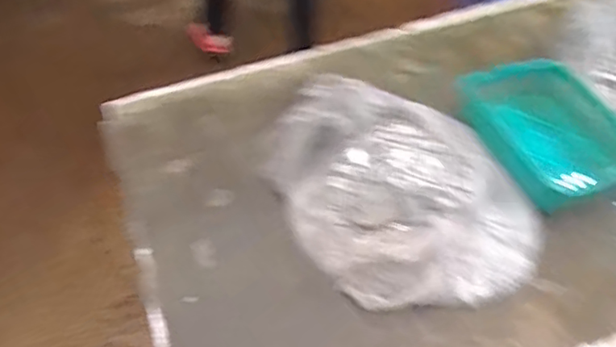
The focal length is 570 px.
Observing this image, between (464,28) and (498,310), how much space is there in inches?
42.75

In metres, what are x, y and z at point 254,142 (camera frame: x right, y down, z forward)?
(-0.157, -0.091, 1.659)

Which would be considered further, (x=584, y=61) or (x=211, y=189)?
(x=584, y=61)

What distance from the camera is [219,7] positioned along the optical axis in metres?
2.300

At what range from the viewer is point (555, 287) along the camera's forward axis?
4.526ft

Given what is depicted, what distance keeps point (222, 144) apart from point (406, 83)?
2.193ft

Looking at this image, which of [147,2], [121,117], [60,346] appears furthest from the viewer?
[147,2]

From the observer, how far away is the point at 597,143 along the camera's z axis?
175.5cm

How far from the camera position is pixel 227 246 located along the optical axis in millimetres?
1607

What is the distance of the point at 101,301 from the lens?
1.600 m

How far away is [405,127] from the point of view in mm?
1684

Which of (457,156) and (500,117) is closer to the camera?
(457,156)

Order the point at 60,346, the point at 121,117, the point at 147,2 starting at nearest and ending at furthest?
the point at 60,346, the point at 121,117, the point at 147,2

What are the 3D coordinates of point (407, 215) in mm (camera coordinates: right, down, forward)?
(249, 106, 1415)

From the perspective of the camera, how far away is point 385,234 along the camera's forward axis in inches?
55.54

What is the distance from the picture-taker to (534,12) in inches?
78.97

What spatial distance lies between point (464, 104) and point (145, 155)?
107.1 centimetres

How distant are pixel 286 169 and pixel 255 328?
0.444 meters

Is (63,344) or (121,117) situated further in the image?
(121,117)

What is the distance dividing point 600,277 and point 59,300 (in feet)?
4.914

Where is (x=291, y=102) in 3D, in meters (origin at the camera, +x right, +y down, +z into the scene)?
(-0.049, -0.210, 1.688)

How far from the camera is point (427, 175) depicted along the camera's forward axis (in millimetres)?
1517

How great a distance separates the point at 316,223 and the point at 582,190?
765 millimetres
